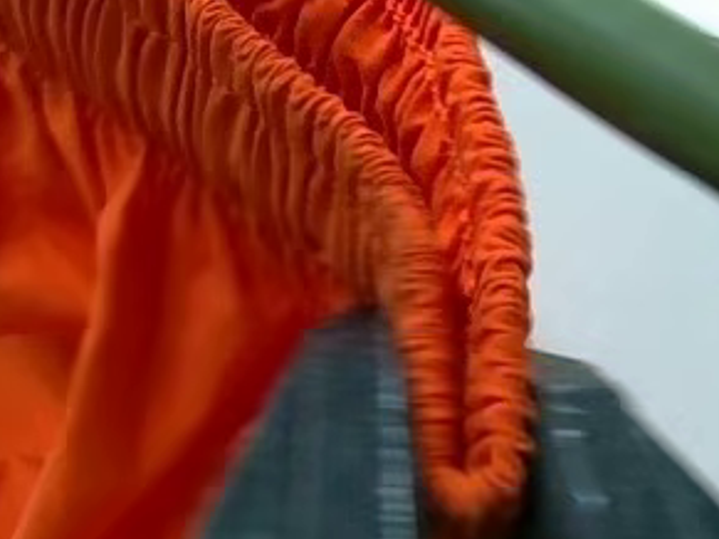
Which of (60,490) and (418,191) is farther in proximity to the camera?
(60,490)

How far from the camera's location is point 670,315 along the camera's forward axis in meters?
0.223

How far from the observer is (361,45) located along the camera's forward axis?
4.21 inches

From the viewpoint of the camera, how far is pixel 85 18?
12.0 cm

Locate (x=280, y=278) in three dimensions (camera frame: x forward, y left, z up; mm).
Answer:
(119, 9, -1)

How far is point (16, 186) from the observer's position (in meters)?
0.161

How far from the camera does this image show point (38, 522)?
15.2 centimetres

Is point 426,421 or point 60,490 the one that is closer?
point 426,421

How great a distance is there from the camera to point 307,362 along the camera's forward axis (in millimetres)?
75

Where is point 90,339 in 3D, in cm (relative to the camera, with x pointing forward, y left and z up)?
(13.7, 3.7, -1.0)

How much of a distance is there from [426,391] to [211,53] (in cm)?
5.0

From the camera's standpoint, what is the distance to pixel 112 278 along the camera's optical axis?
13.3 cm

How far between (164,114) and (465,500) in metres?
0.067

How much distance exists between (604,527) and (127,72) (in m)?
0.080

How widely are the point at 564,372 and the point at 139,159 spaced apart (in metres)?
0.072

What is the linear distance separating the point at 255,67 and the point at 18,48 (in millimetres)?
56

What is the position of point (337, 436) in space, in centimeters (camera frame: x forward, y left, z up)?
(6.8, 0.1, -1.1)

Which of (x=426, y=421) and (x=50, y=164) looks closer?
(x=426, y=421)

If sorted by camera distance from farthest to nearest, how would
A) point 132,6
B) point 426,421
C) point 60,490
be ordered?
point 60,490 > point 132,6 > point 426,421

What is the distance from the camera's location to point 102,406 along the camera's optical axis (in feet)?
0.466

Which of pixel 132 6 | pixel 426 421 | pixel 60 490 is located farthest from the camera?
pixel 60 490

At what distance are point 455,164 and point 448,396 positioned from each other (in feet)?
0.080

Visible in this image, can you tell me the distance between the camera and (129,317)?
0.135 m
